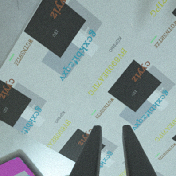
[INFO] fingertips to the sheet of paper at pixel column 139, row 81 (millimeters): 53
